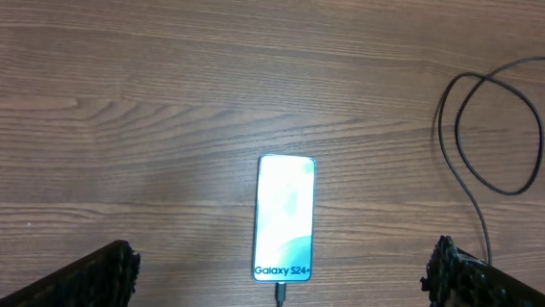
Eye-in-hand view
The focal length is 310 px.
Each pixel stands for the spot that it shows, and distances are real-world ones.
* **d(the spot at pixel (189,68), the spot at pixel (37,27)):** 0.182 metres
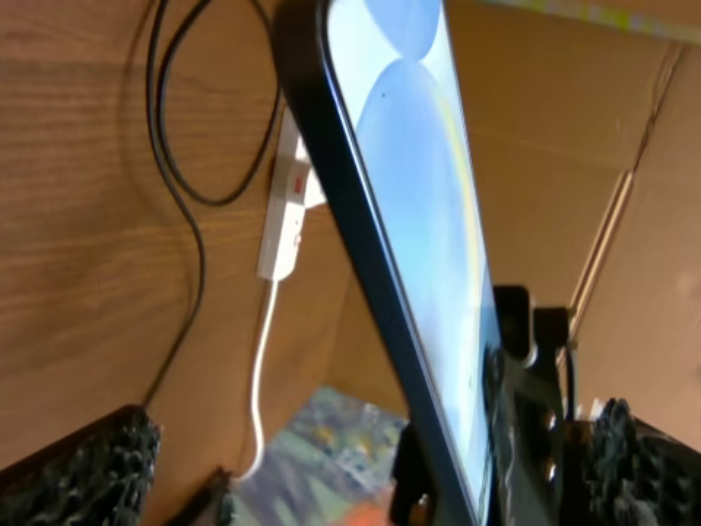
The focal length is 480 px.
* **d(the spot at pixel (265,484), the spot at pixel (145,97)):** 1.073 metres
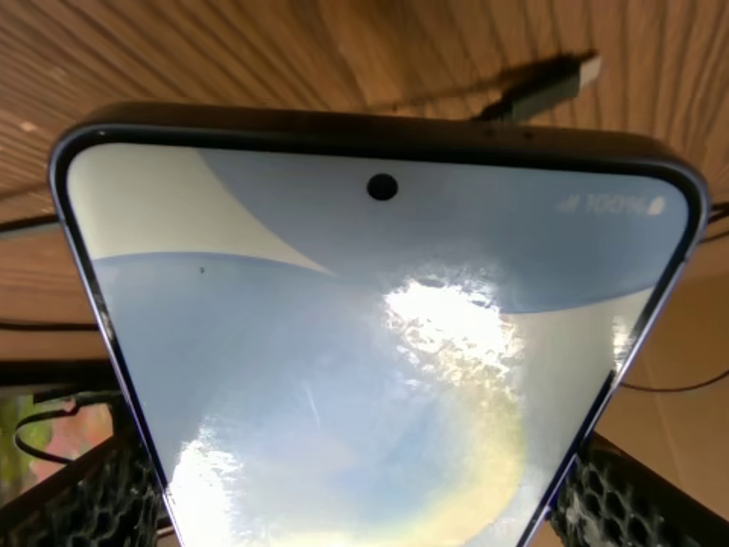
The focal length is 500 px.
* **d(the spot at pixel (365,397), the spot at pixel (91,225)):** 0.045 metres
